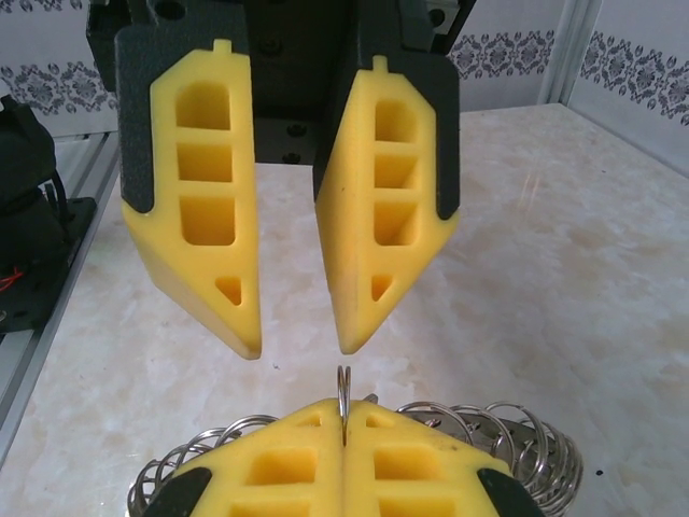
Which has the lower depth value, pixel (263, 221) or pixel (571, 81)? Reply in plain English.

Between pixel (263, 221) and pixel (571, 81), the one closer to the camera is pixel (263, 221).

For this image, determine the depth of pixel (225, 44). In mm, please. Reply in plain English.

The picture puts pixel (225, 44) at a depth of 87 mm.

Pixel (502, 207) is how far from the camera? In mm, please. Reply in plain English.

The distance from the camera to pixel (502, 207) is 478 mm.

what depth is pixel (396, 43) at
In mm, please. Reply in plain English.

The camera is separated from pixel (396, 43) by 97 mm.

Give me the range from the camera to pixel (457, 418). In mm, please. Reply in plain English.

The distance from the camera to pixel (457, 418) is 256 mm.

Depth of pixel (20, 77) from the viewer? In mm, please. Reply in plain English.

Pixel (20, 77) has a depth from the camera of 585 mm.

